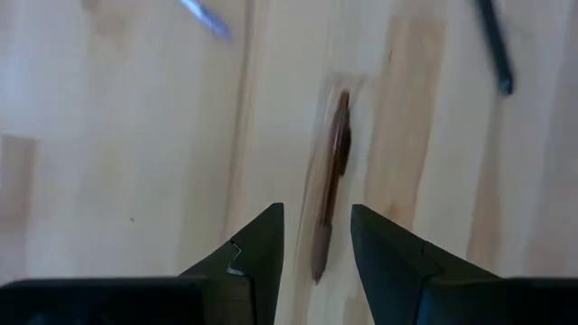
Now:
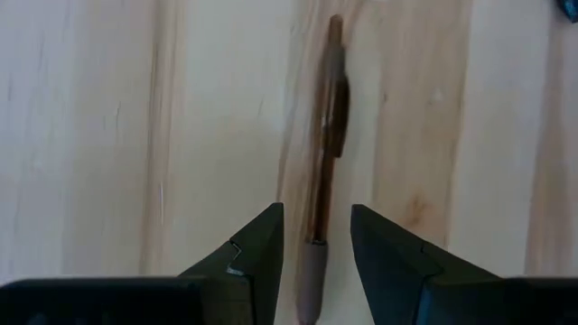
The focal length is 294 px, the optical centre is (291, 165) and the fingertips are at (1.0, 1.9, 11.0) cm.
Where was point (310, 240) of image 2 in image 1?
[322, 223]
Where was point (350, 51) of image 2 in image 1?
[354, 110]
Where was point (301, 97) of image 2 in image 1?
[321, 138]
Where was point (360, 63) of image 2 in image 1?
[360, 118]
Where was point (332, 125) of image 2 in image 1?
[339, 155]
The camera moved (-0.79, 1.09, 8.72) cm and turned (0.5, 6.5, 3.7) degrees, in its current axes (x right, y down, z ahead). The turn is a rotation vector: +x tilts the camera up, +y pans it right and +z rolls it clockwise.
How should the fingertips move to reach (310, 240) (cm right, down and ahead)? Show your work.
In image 1: (322, 223)
Lens distortion: small
With the camera's turn undone = (322, 223) rotated by (-0.5, -6.5, -3.7) degrees = (292, 224)
Shift in x = 292 − 310 = -18 px
Pixels from centre = 292 − 291 = 1 px
Depth = (focal length × move right − pixels from centre × move ahead) ÷ shift = (294 × (-0.79) − 1 × 8.72) ÷ (-18) = (-232.26 − 8.72) ÷ (-18) = -240.98 ÷ (-18) = 13.4 cm
Right of the camera = (x − centre x) × depth ÷ focal length = (310 − 291) × 13.4 ÷ 294 = 0.9 cm
Down from the camera = (y − centre y) × depth ÷ focal length = (240 − 165) × 13.4 ÷ 294 = 3.4 cm
Offset = (right, down, depth) − fingertips = (0.9, 3.4, 13.4) − (1.0, 1.9, 11.0) = (-0.1, 1.5, 2.4) cm
Between the fingers? no
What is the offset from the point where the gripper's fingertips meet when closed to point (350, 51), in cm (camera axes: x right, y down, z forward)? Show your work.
In image 1: (354, 110)
Lens distortion: small
With the camera's turn undone = (354, 110) rotated by (-0.5, -6.5, -3.7) degrees = (316, 111)
Shift in y = 111 − 51 = 60 px
Pixels from centre = 111 − 165 = -54 px
Depth = (focal length × move down − pixels from centre × move ahead) ÷ shift = (294 × 1.09 − (-54) × 8.72) ÷ 60 = (320.46 − (-470.88)) ÷ 60 = 791.34 ÷ 60 = 13.2 cm
Right of the camera = (x − centre x) × depth ÷ focal length = (350 − 291) × 13.2 ÷ 294 = 2.6 cm
Down from the camera = (y − centre y) × depth ÷ focal length = (51 − 165) × 13.2 ÷ 294 = -5.1 cm
Offset = (right, down, depth) − fingertips = (2.6, -5.1, 13.2) − (1.0, 1.9, 11.0) = (1.6, -7.0, 2.2) cm
Between the fingers? no
